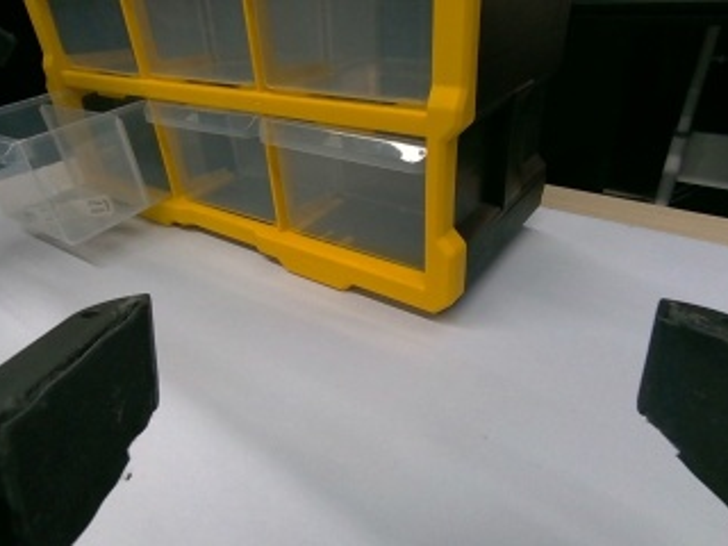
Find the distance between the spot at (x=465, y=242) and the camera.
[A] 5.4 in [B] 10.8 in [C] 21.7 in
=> B
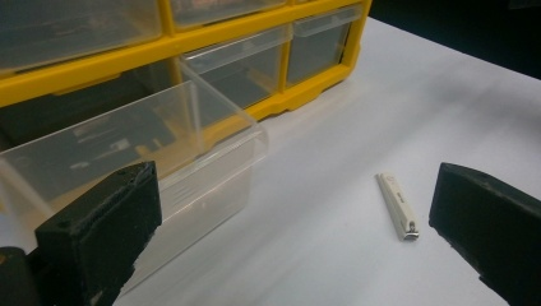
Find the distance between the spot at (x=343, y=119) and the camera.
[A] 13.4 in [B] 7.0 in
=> A
